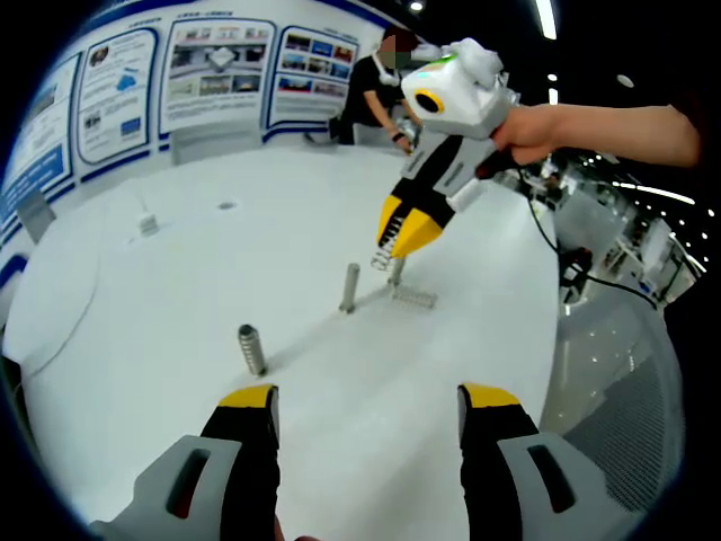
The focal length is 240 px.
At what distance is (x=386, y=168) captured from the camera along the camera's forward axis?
860mm

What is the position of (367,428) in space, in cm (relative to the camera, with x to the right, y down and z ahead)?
(0.3, 11.9, 15.9)

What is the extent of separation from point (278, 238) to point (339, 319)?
0.176 meters

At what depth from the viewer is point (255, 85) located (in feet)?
4.576

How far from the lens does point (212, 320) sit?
0.677 ft

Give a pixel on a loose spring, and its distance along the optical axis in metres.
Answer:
[416, 298], 0.288 metres

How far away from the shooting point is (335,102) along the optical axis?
2071mm

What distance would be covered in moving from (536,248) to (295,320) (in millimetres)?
646

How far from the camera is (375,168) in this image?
0.827m

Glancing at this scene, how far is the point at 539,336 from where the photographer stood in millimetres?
268

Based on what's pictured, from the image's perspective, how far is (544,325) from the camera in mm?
290

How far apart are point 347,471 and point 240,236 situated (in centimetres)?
33.8

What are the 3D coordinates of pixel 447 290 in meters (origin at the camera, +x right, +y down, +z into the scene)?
(0.115, 0.020, 0.317)

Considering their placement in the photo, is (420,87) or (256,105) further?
(256,105)

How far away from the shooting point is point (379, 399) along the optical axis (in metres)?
0.181

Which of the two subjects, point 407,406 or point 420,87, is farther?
point 407,406

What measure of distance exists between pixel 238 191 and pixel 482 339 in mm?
557

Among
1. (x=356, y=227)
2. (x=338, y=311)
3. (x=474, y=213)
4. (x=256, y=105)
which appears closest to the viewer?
(x=338, y=311)
